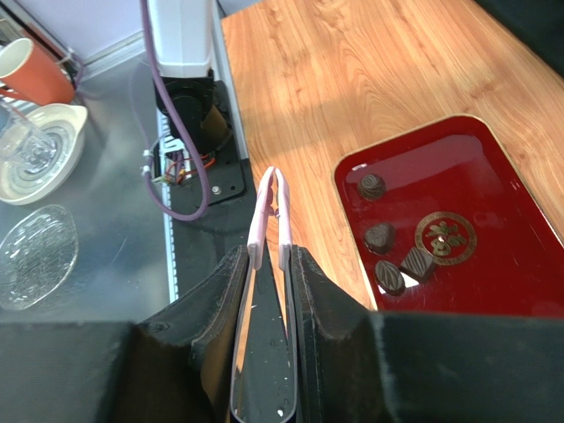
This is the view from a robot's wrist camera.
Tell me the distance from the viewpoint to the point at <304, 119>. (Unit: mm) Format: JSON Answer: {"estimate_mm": 492}
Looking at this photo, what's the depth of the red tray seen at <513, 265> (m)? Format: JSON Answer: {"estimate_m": 0.349}
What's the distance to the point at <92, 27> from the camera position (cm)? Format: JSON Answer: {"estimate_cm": 65.3}
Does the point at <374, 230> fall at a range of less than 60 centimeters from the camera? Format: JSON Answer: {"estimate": true}
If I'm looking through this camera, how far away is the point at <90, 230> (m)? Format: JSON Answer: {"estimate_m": 0.526}
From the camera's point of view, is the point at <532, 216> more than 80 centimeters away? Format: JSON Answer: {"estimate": false}
